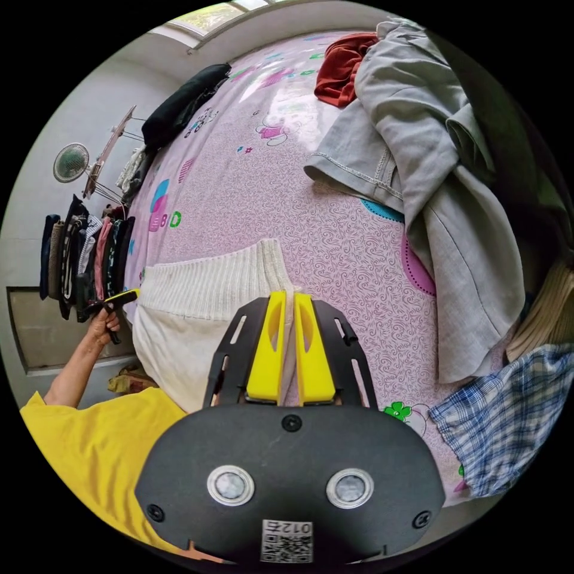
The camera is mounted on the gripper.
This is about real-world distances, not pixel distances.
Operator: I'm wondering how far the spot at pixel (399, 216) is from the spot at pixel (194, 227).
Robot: 33.6 cm
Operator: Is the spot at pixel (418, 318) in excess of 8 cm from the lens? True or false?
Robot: true
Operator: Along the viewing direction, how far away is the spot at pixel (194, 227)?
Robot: 28.5 cm
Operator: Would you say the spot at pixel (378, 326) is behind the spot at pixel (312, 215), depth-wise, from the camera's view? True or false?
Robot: false
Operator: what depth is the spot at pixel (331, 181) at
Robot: 17.2 cm
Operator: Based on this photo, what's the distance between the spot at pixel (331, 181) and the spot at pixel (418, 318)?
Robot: 18.1 cm
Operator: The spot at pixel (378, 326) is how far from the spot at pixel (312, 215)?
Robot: 14.7 cm
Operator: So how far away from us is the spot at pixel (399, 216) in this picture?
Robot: 14.6 cm
